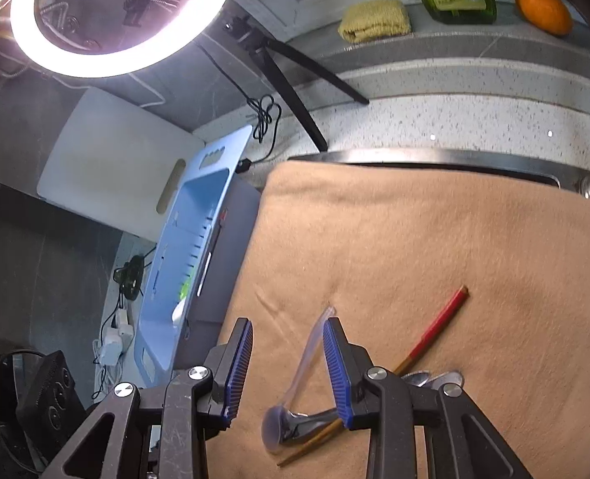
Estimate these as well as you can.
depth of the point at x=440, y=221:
6.9 in
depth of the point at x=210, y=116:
19.4 in
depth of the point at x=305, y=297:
8.9 in
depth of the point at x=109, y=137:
16.8 in
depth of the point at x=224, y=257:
11.4 in
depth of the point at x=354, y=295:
7.8 in
